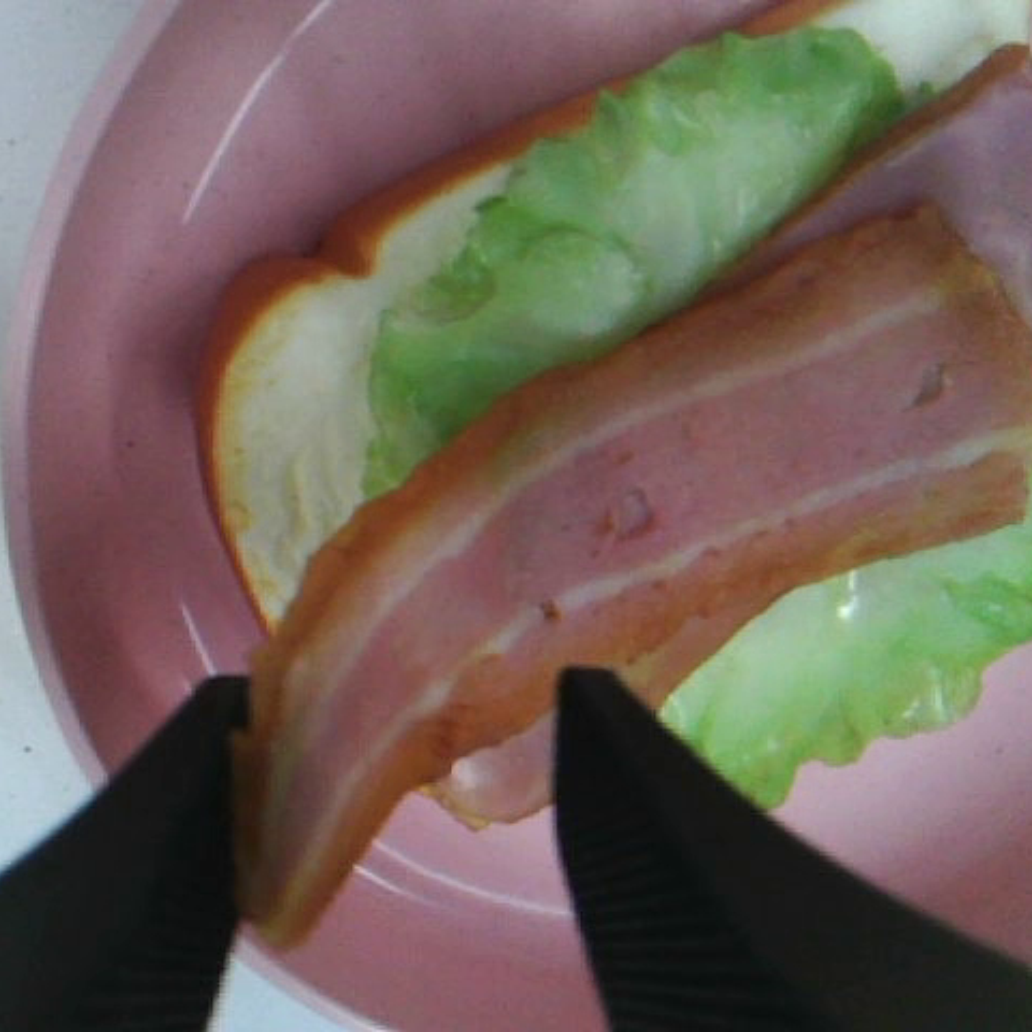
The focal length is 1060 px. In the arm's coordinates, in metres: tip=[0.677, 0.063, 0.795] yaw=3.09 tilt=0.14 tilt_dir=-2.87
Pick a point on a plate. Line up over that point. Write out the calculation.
Plate: at (241, 117)
Where the gripper would land: (401, 747)
Gap right in the picture ≈ -0.015 m
Gap up in the picture ≈ 0.067 m
Picture right, in the arm's axes = (cos(yaw), sin(yaw)) = (cos(3.09), sin(3.09)) = (-0.999, 0.052)
Picture up, in the arm's axes = (-sin(yaw), cos(yaw)) = (-0.052, -0.999)
Move = gap right · picture right + gap up · picture up = -0.015 · (-0.999, 0.052) + 0.067 · (-0.052, -0.999) = (0.012, -0.068) m
New position = tip + move = (0.677, 0.063) + (0.012, -0.068) = (0.689, -0.005) m
Distance to move = √(0.012² + (-0.068)²) = 0.069 m
Lined up to begin with (within 0.02 m)? 0.069 ≥ 0.02, so no
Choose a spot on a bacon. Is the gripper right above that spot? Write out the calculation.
Bacon: at (852, 409)
Where the gripper would land: (401, 747)
Gap right in the picture ≈ 0.064 m
Gap up in the picture ≈ 0.031 m
Picture right, in the arm's axes = (cos(yaw), sin(yaw)) = (cos(3.09), sin(3.09)) = (-0.999, 0.052)
Picture up, in the arm's axes = (-sin(yaw), cos(yaw)) = (-0.052, -0.999)
Move = gap right · picture right + gap up · picture up = 0.064 · (-0.999, 0.052) + 0.031 · (-0.052, -0.999) = (-0.066, -0.028) m
New position = tip + move = (0.677, 0.063) + (-0.066, -0.028) = (0.611, 0.035) m
Distance to move = √((-0.066)² + (-0.028)²) = 0.072 m
Lined up (within 0.02 m)? 0.072 ≥ 0.02, so no
